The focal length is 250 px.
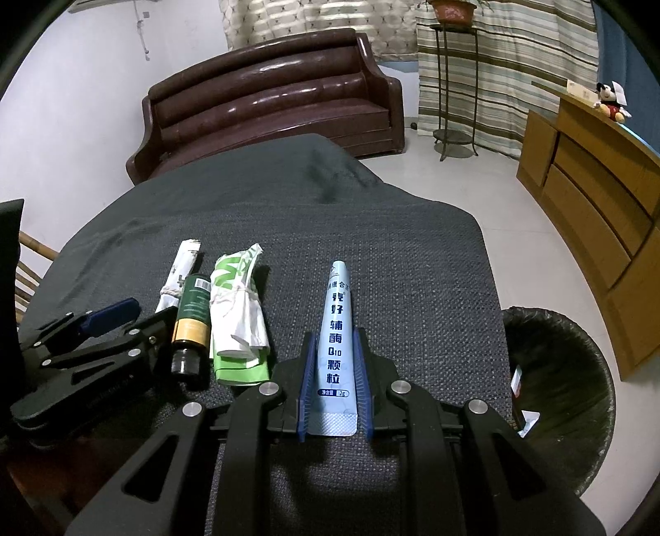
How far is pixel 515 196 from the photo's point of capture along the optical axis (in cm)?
108.8

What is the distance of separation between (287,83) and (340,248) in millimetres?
1944

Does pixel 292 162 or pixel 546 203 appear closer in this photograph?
pixel 292 162

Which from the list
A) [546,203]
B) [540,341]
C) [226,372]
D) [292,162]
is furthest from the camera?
[546,203]

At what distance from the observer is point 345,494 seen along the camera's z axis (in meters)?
0.077

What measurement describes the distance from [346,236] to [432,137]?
6.496ft

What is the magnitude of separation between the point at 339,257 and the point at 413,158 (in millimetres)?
1578

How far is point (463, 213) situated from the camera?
0.179 m

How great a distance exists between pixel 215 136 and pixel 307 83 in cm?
77.0

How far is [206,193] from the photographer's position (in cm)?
31.1

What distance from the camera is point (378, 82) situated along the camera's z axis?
1.244 m

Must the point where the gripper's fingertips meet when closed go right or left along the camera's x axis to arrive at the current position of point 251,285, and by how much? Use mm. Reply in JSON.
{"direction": "left", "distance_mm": 48}

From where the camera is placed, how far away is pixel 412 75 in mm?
1442

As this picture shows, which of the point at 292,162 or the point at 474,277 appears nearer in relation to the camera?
the point at 474,277

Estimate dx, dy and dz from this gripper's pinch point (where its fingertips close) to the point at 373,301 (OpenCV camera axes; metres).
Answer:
(0.021, -0.023, 0.011)

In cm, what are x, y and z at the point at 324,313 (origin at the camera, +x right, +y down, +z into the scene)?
(-0.5, 1.8, 12.7)

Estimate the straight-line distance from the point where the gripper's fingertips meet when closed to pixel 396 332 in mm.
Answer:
32

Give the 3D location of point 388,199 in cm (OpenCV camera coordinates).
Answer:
(6.1, -8.9, 27.4)

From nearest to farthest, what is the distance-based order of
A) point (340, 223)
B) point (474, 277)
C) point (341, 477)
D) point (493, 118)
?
point (341, 477), point (474, 277), point (340, 223), point (493, 118)

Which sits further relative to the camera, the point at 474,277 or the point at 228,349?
the point at 474,277

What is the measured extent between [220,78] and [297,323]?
2.070 metres

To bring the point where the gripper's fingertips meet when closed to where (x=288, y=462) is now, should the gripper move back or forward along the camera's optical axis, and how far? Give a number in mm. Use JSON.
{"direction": "back", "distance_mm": 38}

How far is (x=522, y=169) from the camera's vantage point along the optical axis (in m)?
1.091

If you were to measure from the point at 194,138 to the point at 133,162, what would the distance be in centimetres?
52.6

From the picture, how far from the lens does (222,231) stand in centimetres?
20.9

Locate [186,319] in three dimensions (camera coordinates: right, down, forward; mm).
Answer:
(-85, 24, 128)

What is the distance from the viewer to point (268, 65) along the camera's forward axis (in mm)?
1323
